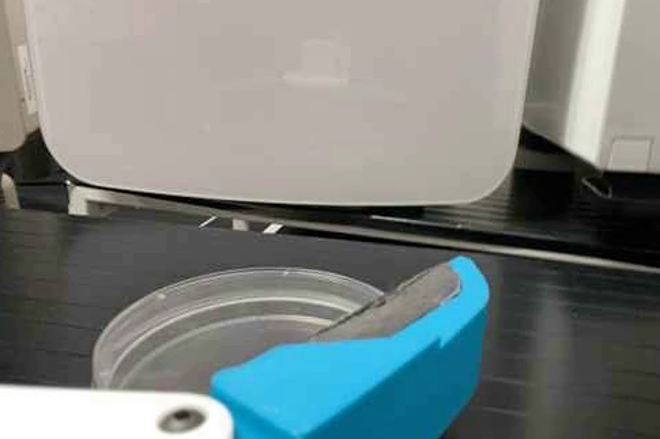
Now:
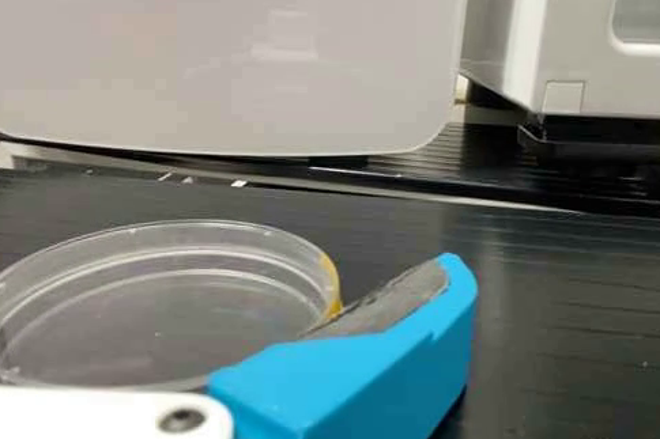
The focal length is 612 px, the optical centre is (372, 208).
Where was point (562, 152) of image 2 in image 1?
[628, 209]
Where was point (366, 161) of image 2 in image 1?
[423, 211]
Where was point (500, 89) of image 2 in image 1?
[563, 142]
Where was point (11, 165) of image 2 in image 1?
[85, 210]
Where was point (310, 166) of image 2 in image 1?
[370, 215]
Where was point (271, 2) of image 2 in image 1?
[340, 59]
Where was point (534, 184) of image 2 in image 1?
[596, 238]
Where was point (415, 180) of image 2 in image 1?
[475, 230]
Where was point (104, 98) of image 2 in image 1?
[177, 147]
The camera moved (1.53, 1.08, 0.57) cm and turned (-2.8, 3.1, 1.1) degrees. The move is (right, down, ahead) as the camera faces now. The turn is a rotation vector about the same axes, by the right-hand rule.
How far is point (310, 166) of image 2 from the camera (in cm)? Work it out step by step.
Match in image 1: (370, 215)
Lens distortion: small
Corrected for the turn = (370, 215) rotated by (2.8, -3.1, -1.1) degrees = (337, 185)
Parallax in x = 337 - 310 = 27 px
Pixels from centre = 337 - 372 = -35 px
Depth = (focal length * move right - pixels from centre * move ahead) / parallax = (612 * 1.53 - (-35) * 0.57) / 27 = (936.36 - (-19.95)) / 27 = 956.31 / 27 = 35.4 cm
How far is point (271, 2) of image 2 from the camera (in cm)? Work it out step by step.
Match in image 1: (340, 59)
Lens distortion: small
Corrected for the turn = (340, 59) rotated by (2.8, -3.1, -1.1) degrees = (303, 27)
Parallax in x = 303 - 271 = 32 px
Pixels from centre = 303 - 372 = -69 px
Depth = (focal length * move right - pixels from centre * move ahead) / parallax = (612 * 1.53 - (-69) * 0.57) / 32 = (936.36 - (-39.33)) / 32 = 975.69 / 32 = 30.5 cm
